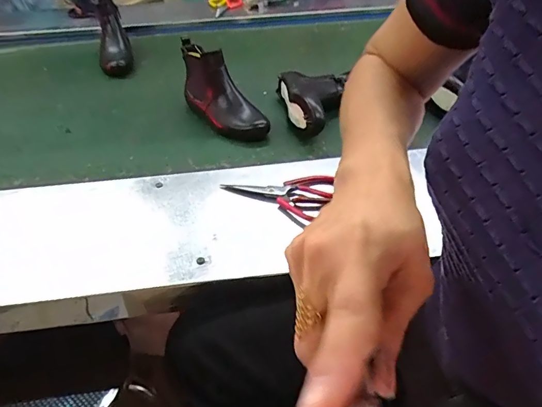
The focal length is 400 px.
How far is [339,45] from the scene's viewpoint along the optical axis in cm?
129.5

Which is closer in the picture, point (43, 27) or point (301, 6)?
point (43, 27)

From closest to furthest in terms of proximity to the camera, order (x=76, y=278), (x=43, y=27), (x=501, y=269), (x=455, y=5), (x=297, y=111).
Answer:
(x=501, y=269) < (x=455, y=5) < (x=76, y=278) < (x=297, y=111) < (x=43, y=27)

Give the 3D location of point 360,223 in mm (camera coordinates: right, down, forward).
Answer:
(43, 10, 196)

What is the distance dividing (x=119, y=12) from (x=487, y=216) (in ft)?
3.764

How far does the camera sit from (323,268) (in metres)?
0.191

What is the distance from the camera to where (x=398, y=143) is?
10.85 inches

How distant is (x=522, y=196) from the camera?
0.197 metres

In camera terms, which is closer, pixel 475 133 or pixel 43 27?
pixel 475 133

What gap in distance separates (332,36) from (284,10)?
0.600 feet

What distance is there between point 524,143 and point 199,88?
713 mm

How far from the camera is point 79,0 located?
1258mm

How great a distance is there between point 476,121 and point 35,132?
1.190 m

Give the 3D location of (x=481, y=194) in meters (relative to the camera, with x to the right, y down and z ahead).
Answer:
(0.110, -0.004, 0.211)

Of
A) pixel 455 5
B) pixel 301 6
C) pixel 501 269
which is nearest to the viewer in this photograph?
pixel 501 269

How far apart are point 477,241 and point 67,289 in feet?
2.139

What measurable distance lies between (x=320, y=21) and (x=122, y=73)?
2.091 feet

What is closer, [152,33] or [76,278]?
[76,278]

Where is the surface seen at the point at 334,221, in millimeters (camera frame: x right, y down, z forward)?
(33, 9, 211)

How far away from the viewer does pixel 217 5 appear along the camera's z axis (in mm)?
1324

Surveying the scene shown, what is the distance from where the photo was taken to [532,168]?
0.641 feet

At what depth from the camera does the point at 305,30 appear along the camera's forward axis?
49.75 inches

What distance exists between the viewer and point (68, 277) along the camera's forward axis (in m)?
0.668
